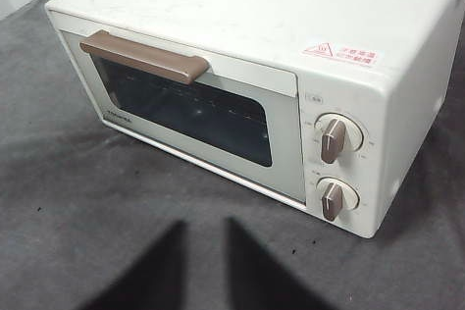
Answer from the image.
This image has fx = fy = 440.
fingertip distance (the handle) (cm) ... 25
